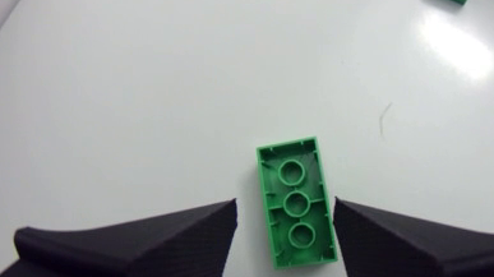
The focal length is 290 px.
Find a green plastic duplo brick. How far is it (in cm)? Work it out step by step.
Position in the image: (294, 194)
Opposite edges: (286, 143), (305, 264)
Size in pixels = √((305 − 286)² + (264 − 143)²) = 122 px
Real size ≈ 6.3 cm
Distance = focal length × real size / size in pixels = 290 × 6.3 / 122 = 15.0 cm
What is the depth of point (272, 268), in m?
0.154
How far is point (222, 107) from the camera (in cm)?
18.4
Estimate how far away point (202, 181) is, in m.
0.174
